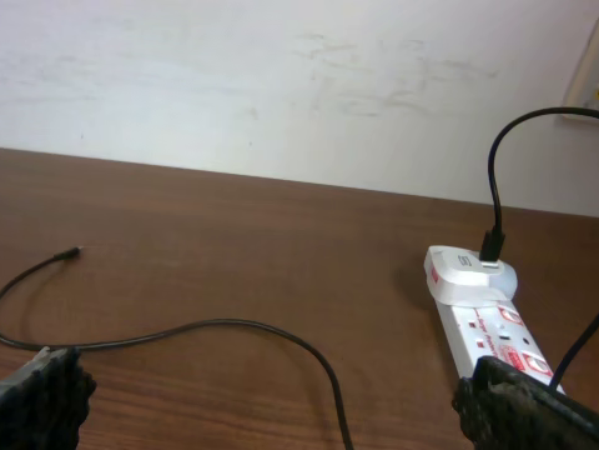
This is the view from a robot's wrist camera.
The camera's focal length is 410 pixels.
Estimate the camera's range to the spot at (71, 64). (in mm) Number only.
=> 562
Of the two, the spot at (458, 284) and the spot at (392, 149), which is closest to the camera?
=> spot at (458, 284)
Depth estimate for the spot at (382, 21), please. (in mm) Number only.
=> 519
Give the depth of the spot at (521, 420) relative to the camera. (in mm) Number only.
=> 77
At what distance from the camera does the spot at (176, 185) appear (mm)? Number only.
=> 576
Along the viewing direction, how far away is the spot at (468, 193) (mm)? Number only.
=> 627
